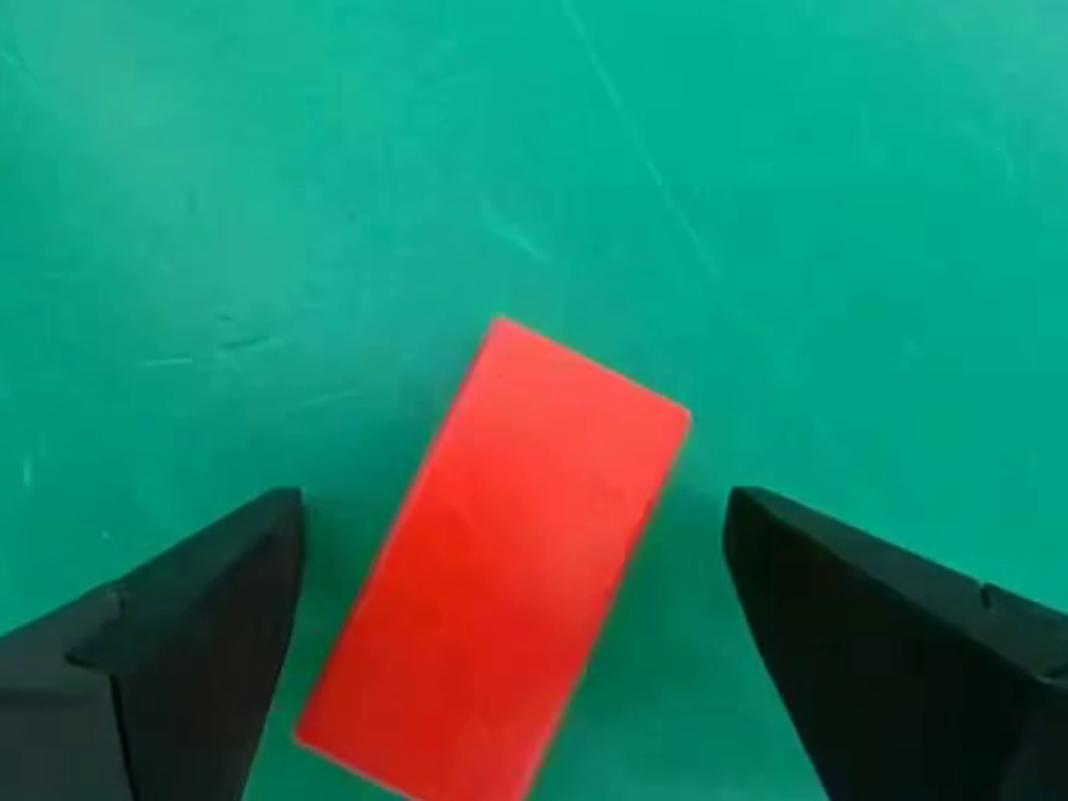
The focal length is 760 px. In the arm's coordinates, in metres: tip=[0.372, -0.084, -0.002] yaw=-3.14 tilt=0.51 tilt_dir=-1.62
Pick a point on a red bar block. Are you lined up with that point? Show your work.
Red bar block: at (505, 557)
Where the gripper would land: (512, 516)
Error right in the image ≈ -0.003 m
Error up in the image ≈ -0.004 m
Image right, in the arm's axes = (cos(yaw), sin(yaw)) = (cos(-3.14), sin(-3.14)) = (-1.000, -0.002)
Image up, in the arm's axes = (-sin(yaw), cos(yaw)) = (0.002, -1.000)
Move = error right · image right + error up · image up = -0.003 · (-1.000, -0.002) + (-0.004) · (0.002, -1.000) = (0.003, 0.004) m
New position = tip + move = (0.372, -0.084) + (0.003, 0.004) = (0.375, -0.080) m
Length of the move = √(0.003² + 0.004²) = 0.005 m
Lined up (within 0.02 m)? 0.005 < 0.02, so yes
